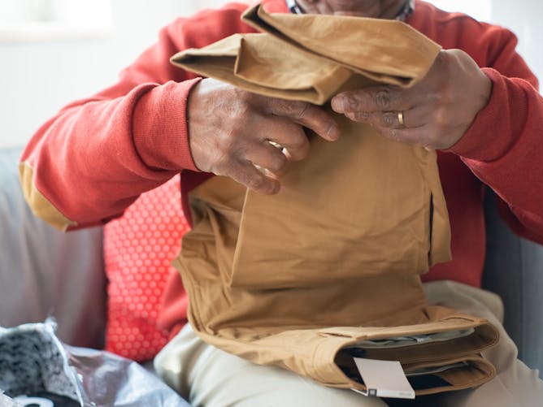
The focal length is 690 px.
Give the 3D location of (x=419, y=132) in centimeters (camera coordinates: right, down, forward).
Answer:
(15, -7, 69)

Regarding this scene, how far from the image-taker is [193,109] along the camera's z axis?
2.50ft

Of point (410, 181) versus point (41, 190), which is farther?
point (41, 190)

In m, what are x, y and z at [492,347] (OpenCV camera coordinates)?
(0.25, 0.16, 0.78)

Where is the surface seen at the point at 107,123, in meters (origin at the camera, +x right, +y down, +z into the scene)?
(-0.20, -0.10, 0.82)

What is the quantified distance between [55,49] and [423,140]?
1.01 meters

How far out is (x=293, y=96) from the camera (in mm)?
612

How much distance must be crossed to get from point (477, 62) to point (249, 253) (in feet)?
1.41

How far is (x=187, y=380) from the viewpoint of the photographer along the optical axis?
92cm

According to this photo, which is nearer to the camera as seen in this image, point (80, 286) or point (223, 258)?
point (223, 258)

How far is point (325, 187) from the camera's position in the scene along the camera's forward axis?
0.78 m

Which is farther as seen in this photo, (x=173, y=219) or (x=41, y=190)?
(x=173, y=219)

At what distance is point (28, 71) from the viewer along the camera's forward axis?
1.39m

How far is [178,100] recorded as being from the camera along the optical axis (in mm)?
764

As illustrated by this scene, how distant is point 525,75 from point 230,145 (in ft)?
1.55

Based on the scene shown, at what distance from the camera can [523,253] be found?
3.44 feet

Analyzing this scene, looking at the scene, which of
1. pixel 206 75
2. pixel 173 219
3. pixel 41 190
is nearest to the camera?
pixel 206 75

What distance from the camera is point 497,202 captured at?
3.31 feet

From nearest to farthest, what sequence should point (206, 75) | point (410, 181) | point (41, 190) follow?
1. point (206, 75)
2. point (410, 181)
3. point (41, 190)

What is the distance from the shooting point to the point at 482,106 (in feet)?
2.34

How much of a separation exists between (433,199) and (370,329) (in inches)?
6.8

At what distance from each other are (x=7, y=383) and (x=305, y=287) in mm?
434

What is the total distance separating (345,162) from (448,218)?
0.15 m
